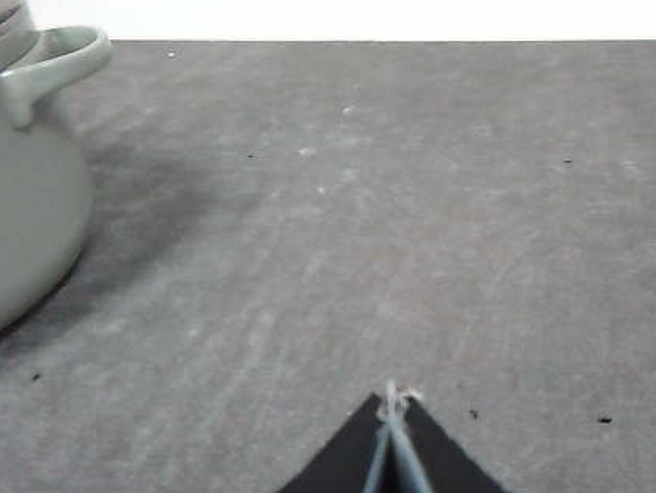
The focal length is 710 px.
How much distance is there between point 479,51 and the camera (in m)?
0.695

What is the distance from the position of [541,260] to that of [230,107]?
0.326 meters

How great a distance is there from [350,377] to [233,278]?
10.4cm

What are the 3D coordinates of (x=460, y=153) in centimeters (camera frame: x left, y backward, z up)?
(-9.3, -49.8, 6.6)

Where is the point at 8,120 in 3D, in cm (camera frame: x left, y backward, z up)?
(13.5, -32.0, 5.3)

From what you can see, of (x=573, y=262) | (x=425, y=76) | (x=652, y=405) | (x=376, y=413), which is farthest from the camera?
(x=425, y=76)

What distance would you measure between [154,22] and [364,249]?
1.632ft

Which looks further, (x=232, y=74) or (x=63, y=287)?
(x=232, y=74)

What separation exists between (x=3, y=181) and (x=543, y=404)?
248 mm

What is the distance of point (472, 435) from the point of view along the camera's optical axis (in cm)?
27.4

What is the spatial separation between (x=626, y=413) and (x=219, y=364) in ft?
0.583

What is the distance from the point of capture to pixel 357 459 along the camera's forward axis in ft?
0.325

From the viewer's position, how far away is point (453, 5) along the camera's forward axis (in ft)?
2.337

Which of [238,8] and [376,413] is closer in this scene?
[376,413]

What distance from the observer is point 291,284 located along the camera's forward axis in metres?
0.377

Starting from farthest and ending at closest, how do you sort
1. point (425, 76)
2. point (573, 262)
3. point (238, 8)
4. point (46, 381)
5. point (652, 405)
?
1. point (238, 8)
2. point (425, 76)
3. point (573, 262)
4. point (46, 381)
5. point (652, 405)

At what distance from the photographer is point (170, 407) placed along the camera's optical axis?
0.306m

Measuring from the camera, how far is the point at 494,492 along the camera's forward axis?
90 millimetres

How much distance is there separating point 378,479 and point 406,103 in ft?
1.667

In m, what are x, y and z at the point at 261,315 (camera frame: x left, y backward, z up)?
(0.032, -0.355, -0.034)

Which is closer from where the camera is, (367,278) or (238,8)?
(367,278)

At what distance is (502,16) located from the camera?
708 millimetres

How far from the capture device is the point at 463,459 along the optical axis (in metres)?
0.100
